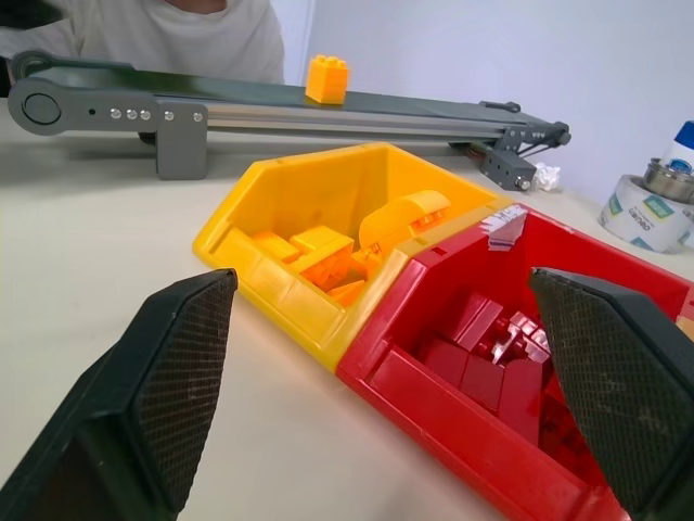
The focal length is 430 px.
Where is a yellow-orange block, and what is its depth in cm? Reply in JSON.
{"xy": [329, 73], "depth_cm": 45.6}
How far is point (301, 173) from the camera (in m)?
0.273
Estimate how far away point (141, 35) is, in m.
0.692
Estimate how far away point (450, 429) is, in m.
0.170
